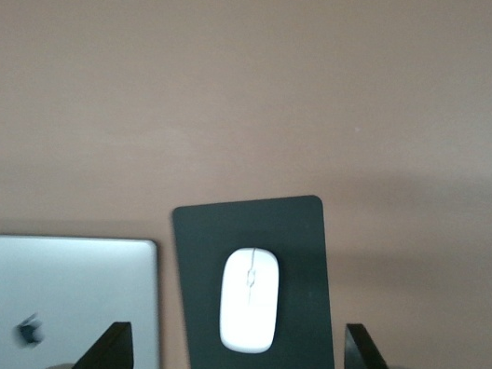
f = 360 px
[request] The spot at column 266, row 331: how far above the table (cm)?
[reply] 2.1 cm
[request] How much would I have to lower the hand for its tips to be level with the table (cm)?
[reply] 22.6 cm
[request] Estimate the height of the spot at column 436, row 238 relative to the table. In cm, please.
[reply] 0.0 cm
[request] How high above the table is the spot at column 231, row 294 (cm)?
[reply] 2.5 cm
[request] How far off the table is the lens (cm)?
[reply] 38.3 cm
